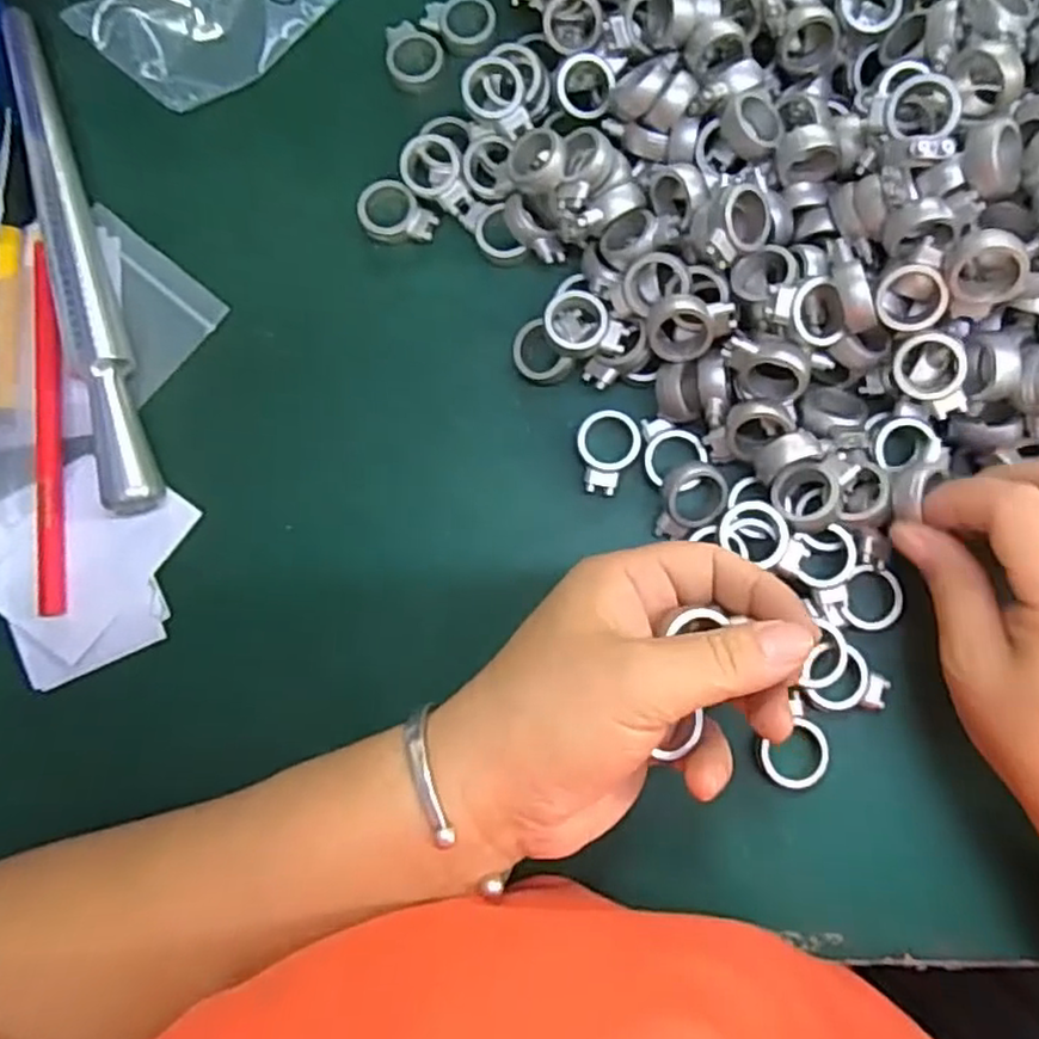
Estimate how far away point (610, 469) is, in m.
0.318
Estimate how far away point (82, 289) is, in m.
0.323
